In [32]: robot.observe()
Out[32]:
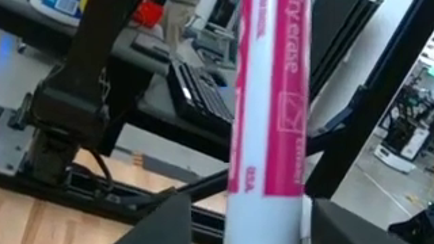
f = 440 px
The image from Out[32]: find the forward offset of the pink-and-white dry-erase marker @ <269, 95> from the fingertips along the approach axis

1.0 cm

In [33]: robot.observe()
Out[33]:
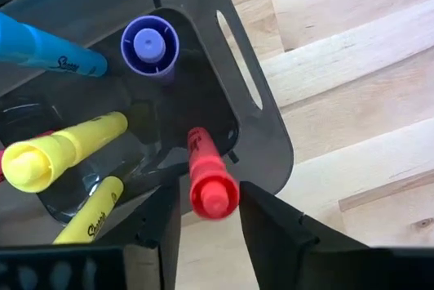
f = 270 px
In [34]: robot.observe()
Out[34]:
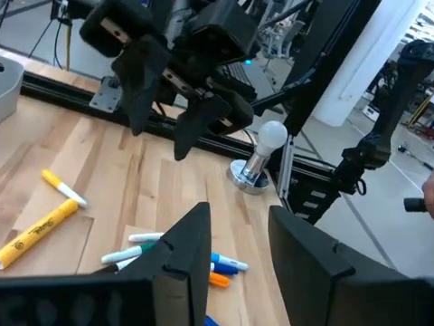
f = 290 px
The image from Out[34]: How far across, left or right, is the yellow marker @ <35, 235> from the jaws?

left 22.4 cm

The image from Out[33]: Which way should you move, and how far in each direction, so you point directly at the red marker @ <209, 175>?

left 0.3 cm; up 1.3 cm

